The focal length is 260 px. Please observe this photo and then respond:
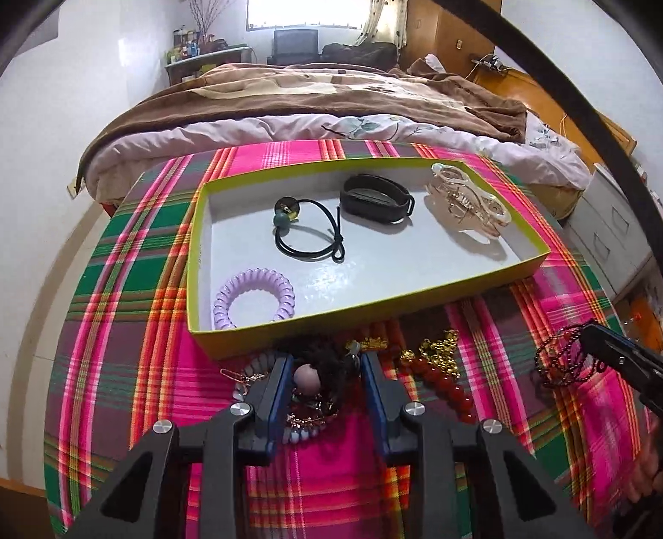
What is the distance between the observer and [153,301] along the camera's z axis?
0.16 metres

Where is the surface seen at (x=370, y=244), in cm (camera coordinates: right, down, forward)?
(3.1, -2.0, 20.3)

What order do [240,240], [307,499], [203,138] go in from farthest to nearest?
[203,138], [240,240], [307,499]

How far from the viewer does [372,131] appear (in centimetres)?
56.5

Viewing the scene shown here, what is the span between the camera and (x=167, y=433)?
5.8 cm

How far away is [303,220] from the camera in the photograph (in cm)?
21.8

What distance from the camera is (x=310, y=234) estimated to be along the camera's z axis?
0.21m

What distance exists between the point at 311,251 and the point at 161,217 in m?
0.16

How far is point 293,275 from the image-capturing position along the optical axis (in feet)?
0.59

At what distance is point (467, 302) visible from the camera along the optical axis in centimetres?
17.6

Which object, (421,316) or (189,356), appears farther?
(421,316)

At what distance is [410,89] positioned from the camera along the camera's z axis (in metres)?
1.07

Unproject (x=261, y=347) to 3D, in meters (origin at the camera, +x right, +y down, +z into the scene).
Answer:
(-0.038, 0.042, 0.134)

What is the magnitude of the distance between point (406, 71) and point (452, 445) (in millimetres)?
2325

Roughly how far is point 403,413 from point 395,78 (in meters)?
1.93

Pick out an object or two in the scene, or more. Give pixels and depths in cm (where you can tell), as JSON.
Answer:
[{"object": "mauve bead", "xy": [307, 375], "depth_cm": 11.5}, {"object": "yellow-rimmed tray", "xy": [439, 297], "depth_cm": 15.5}, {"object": "pale blue coil band", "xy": [299, 436]}, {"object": "plaid cloth", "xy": [131, 376], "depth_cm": 12.1}, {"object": "lilac spiral band", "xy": [255, 297]}, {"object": "matte black band", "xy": [377, 199]}]

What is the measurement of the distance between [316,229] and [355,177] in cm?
7.4

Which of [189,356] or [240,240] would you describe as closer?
[189,356]
